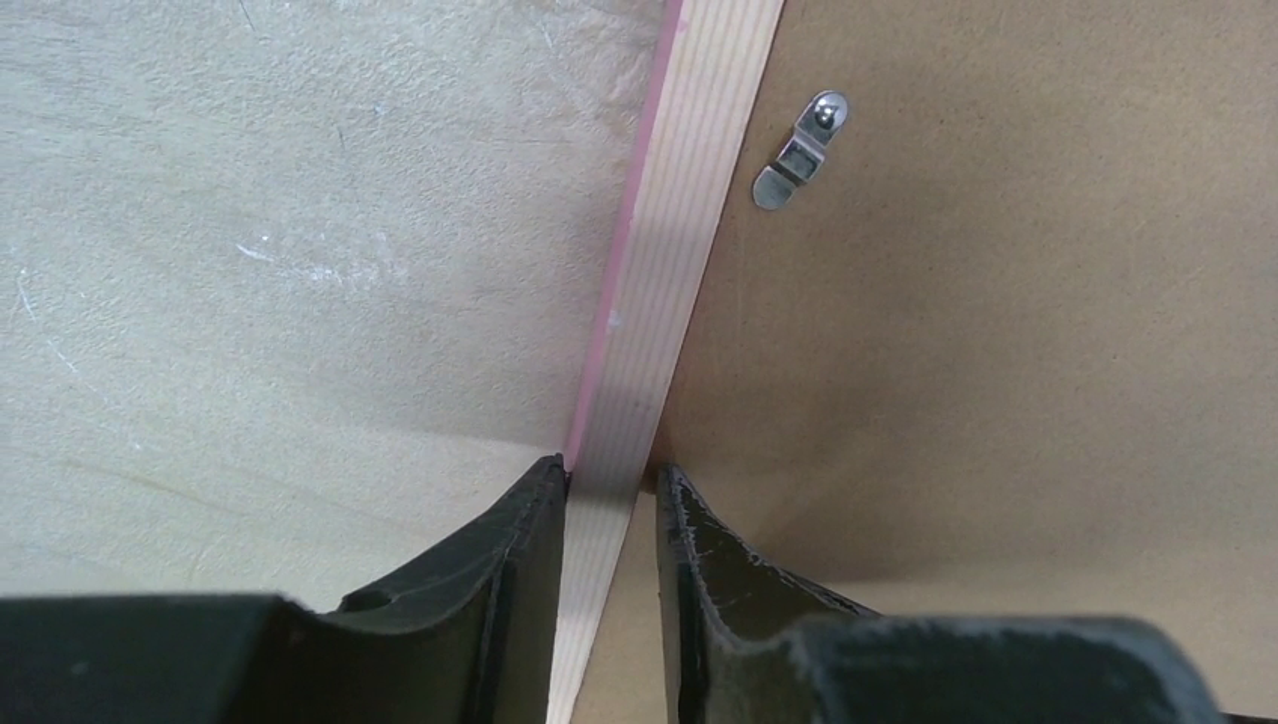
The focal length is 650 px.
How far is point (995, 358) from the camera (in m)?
0.15
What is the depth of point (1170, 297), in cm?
14.7
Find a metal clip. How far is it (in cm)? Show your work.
Position in the image: (801, 157)
Edges: (764, 207), (842, 95)
Size in pixels = sqrt((842 - 764)^2 + (207 - 95)^2) = 136 px
Actual size ≈ 2.4 cm
Depth = focal length * actual size / size in pixels = 650 * 2.4 / 136 = 11.5 cm
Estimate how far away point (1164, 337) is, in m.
0.15
